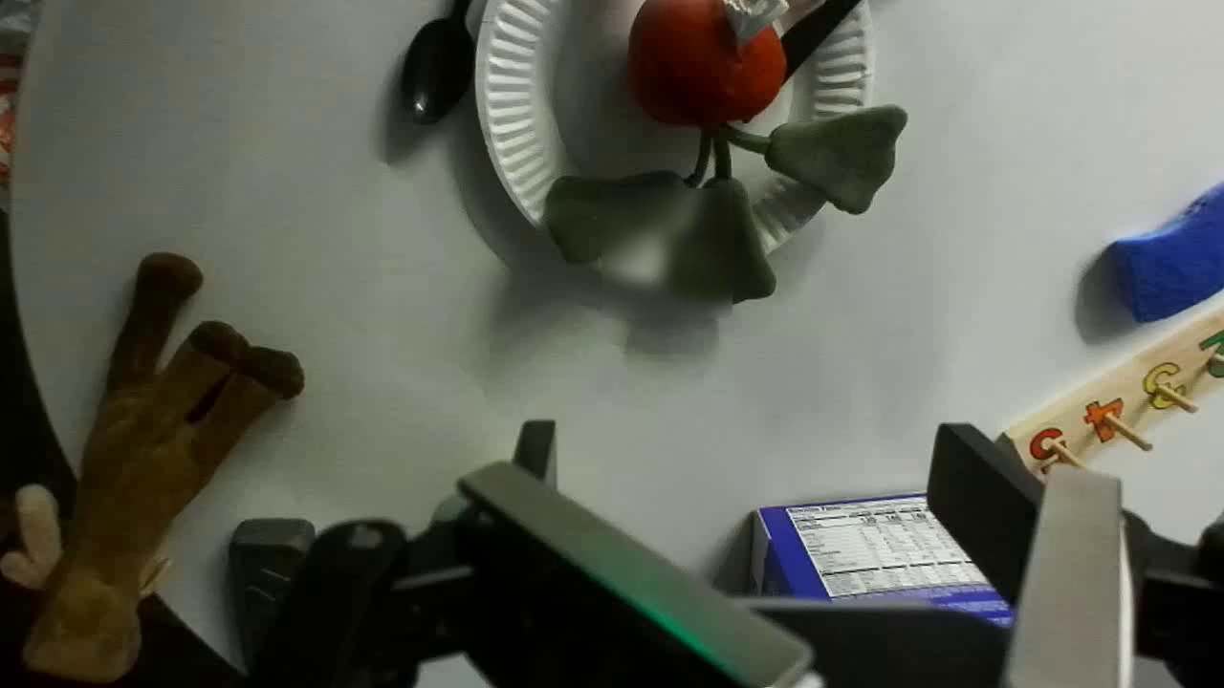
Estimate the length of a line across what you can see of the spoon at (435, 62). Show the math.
True size ≈ 3.7 cm
Edges: (404, 62), (473, 62)
Size in pixels = 473 − 404 = 69 px
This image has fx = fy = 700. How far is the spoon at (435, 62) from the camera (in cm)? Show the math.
Depth = focal length × true size ÷ size in pixels = 700 × 3.7 ÷ 69 = 37.5 cm
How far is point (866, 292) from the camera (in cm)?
48.6
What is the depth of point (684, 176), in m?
0.434
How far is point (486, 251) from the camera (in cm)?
45.1
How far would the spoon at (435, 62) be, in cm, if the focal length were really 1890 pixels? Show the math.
Depth = focal length × true size ÷ size in pixels = 1890 × 3.7 ÷ 69 = 101.3 cm
